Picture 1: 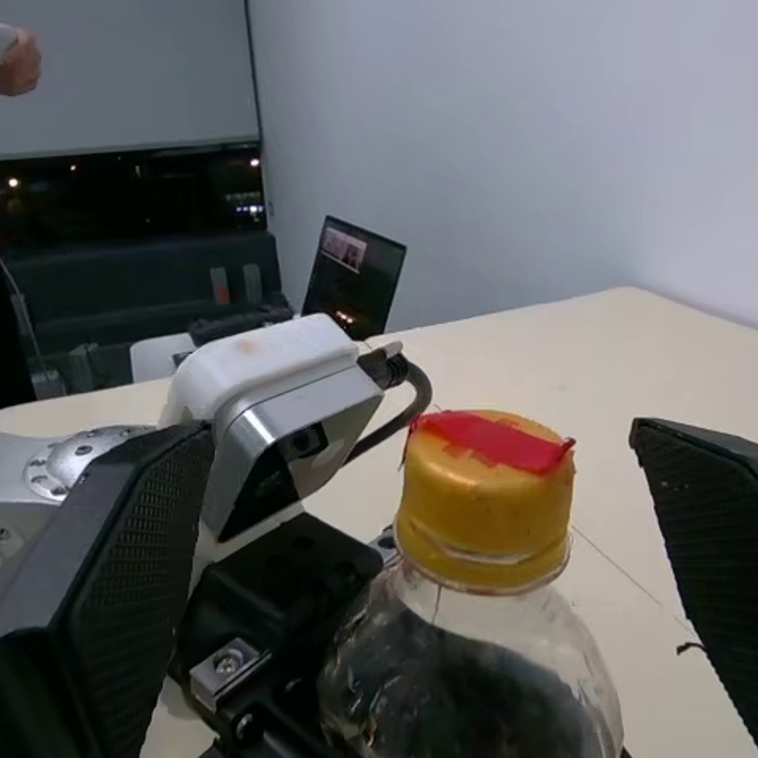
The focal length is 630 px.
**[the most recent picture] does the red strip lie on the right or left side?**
Right

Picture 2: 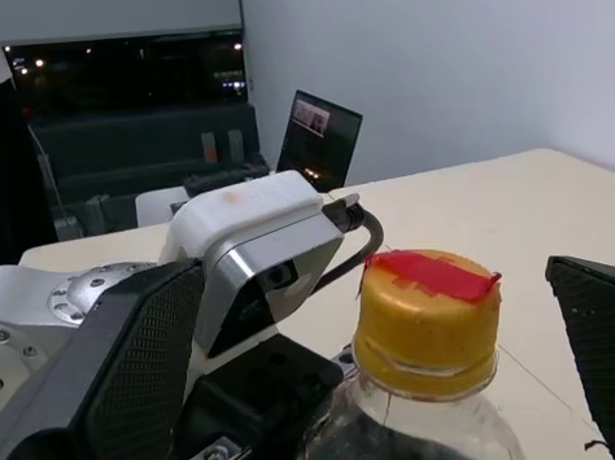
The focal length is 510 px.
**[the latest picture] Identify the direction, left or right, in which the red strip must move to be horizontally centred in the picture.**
Left

